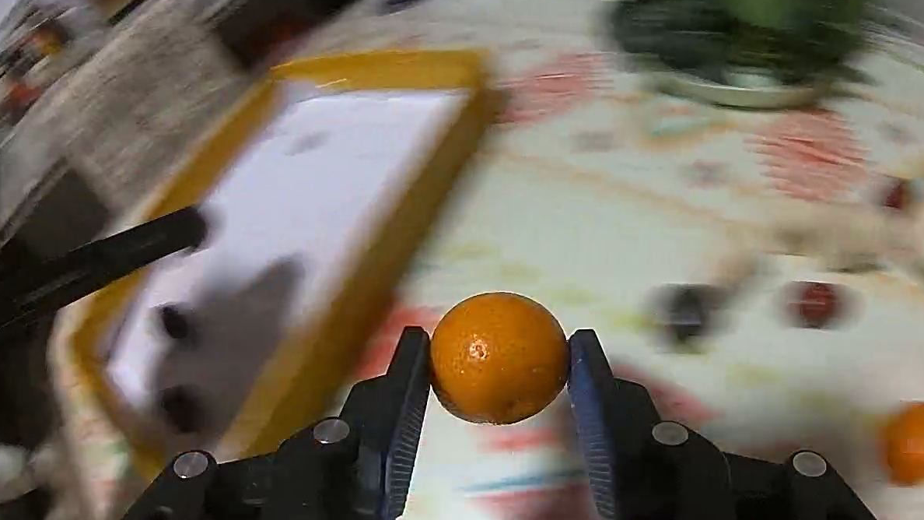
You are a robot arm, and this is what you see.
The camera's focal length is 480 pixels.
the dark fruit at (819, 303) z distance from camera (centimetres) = 16.0
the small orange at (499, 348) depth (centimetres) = 10.8
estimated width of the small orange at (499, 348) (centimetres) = 3.4
